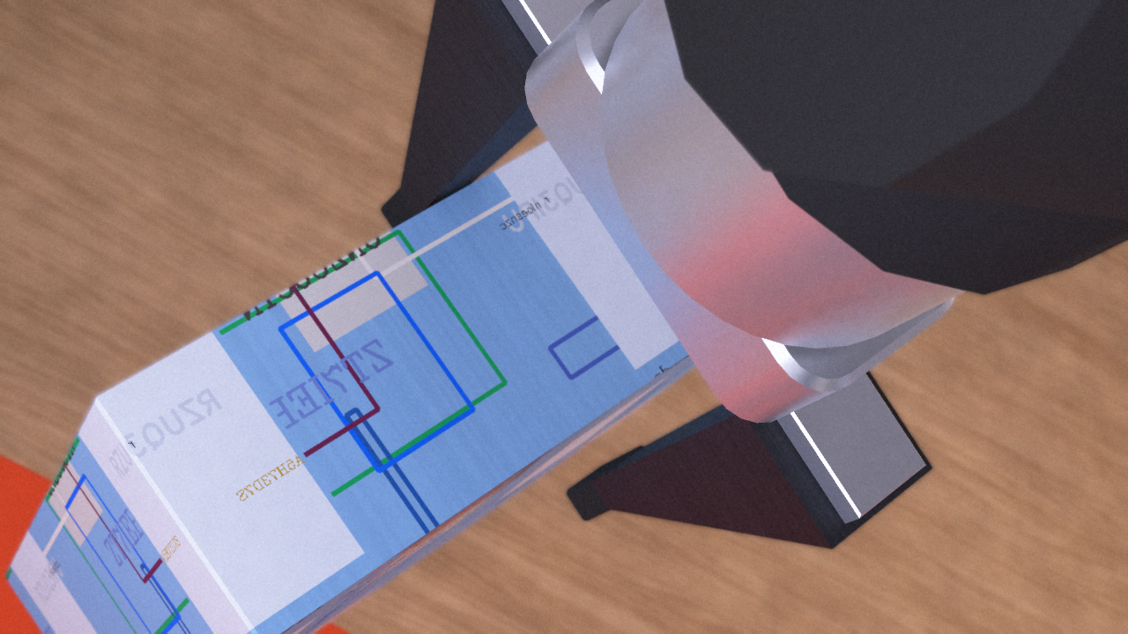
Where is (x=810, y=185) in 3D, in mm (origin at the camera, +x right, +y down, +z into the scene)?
(36, -19, 274)

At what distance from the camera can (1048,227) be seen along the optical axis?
0.865 ft

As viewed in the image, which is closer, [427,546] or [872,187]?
[872,187]

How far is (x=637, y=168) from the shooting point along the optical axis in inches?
12.29

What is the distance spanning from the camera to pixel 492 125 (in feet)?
1.250

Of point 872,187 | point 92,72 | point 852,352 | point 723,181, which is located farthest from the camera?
point 92,72

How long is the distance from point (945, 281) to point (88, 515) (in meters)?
0.218

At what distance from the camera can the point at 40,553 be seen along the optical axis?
466 mm

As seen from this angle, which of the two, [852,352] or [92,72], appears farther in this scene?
[92,72]

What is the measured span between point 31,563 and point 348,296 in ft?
0.428

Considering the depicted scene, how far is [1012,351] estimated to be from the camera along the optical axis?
2.340 m

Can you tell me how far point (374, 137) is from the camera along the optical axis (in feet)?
6.743

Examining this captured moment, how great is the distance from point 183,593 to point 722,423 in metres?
0.120

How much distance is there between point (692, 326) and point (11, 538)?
428 millimetres

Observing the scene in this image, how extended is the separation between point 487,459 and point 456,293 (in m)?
0.039

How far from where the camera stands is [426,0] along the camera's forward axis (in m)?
2.202

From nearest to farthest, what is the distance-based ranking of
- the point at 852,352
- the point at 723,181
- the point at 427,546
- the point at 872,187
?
1. the point at 872,187
2. the point at 723,181
3. the point at 852,352
4. the point at 427,546

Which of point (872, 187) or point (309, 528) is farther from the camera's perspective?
point (309, 528)

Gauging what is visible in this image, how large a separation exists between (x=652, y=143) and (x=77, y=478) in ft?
0.568

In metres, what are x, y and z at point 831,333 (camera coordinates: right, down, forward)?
(0.045, 0.003, 0.319)

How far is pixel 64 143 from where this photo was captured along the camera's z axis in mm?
1869

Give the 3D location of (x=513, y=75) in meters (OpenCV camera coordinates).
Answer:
(-0.010, -0.047, 0.363)

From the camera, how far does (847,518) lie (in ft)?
1.180
